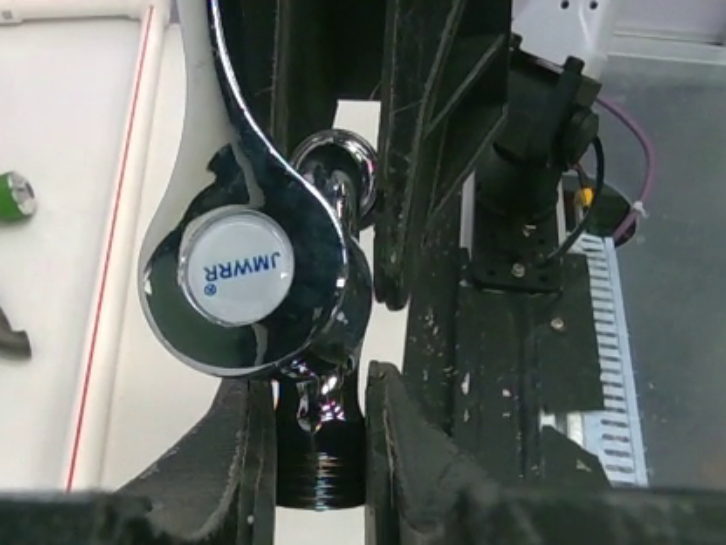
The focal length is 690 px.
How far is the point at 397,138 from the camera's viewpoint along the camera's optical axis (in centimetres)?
14.4

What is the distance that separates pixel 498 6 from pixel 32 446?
407mm

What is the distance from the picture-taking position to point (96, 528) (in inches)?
1.55

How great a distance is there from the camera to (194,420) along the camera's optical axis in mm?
458

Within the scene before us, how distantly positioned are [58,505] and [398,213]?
0.112 metres

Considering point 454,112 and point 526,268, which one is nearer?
point 454,112

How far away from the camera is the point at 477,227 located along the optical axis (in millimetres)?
569

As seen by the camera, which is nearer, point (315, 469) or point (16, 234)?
point (315, 469)

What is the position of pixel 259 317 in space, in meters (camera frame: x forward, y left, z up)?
(0.107, 0.016, -0.007)

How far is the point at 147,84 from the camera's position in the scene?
0.666 meters

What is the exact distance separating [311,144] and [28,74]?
67.0cm

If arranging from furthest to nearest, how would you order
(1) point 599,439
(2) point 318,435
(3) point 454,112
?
1. (1) point 599,439
2. (3) point 454,112
3. (2) point 318,435

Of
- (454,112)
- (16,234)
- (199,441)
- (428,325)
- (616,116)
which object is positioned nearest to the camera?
(199,441)

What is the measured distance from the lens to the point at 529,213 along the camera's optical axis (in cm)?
56.9

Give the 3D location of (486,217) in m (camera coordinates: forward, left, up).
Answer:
(0.576, -0.102, 0.045)

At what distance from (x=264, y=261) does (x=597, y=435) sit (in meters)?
0.410

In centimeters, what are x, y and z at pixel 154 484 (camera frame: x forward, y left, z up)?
(8.0, 2.5, -2.5)

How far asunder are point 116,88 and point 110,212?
200 millimetres

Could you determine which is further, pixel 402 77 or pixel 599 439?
pixel 599 439

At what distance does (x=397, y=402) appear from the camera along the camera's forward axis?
0.372 feet

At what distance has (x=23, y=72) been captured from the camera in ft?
2.298

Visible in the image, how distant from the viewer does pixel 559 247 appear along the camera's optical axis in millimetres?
511
